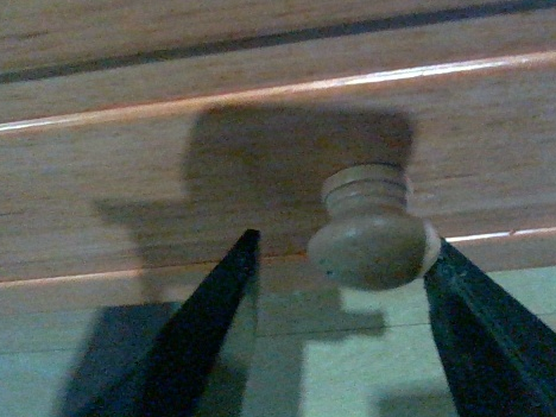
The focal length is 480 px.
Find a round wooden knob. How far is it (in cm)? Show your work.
Position in the image: (372, 238)
Edge pixels: (332, 174), (396, 287)
Size in the image = √((396 − 332)² + (287 − 174)²) = 130 px
Actual size ≈ 2.2 cm
Depth = focal length × actual size ÷ size in the image = 480 × 2.2 ÷ 130 = 8.1 cm
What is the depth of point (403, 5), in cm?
6.1
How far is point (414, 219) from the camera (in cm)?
8.1
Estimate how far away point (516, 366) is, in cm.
6.3
